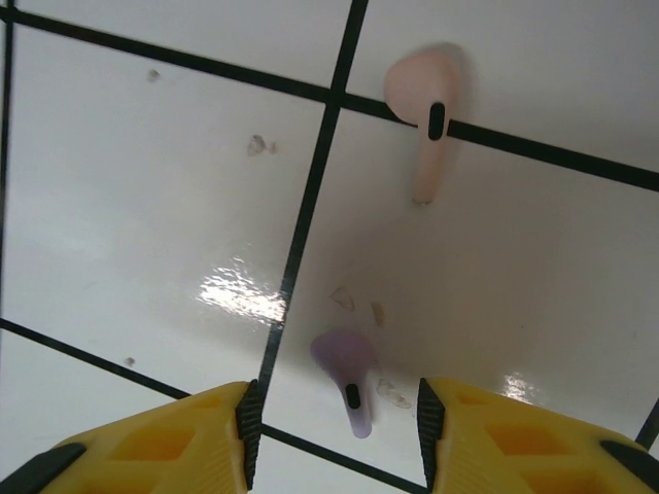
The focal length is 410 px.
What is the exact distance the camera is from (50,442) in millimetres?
150

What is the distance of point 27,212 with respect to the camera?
0.130m

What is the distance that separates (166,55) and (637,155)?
11.9 cm

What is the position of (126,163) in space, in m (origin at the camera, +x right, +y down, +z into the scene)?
(-0.059, -0.026, 0.118)

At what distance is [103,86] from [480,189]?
107mm

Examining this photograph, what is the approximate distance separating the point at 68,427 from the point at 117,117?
0.112 meters

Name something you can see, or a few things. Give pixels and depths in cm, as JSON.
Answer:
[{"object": "pink earbud", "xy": [424, 104], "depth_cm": 9.3}, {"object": "purple earbud", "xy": [348, 376], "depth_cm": 10.8}]

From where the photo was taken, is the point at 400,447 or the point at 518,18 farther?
the point at 400,447

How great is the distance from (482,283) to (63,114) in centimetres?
12.9

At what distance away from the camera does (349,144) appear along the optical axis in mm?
103

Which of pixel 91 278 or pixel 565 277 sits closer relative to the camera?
pixel 565 277

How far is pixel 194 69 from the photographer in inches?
4.26

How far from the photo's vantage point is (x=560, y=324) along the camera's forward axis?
3.97 inches

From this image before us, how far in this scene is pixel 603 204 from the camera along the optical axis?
0.093m

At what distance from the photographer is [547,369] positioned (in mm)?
104

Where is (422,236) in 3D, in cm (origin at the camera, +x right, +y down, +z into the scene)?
(2.4, -0.4, 10.4)

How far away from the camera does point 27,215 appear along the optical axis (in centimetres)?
13.0
